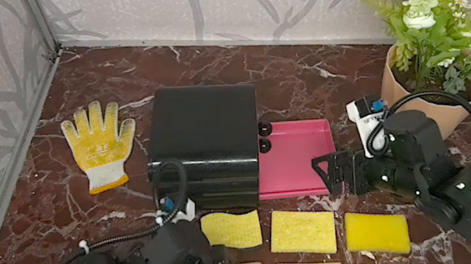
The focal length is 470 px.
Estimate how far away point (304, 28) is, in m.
1.241
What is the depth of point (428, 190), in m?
0.612
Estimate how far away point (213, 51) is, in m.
1.225
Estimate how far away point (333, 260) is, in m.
0.879
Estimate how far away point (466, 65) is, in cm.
94.8
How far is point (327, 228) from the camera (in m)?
0.904
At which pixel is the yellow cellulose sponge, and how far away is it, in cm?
(291, 232), 90.1 cm
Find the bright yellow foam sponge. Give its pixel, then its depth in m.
(389, 234), 0.901 m
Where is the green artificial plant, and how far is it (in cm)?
(425, 22), 85.2 cm
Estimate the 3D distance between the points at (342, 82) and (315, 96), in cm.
8.5
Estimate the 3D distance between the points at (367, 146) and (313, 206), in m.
0.288
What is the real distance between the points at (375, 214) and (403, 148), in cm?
33.7
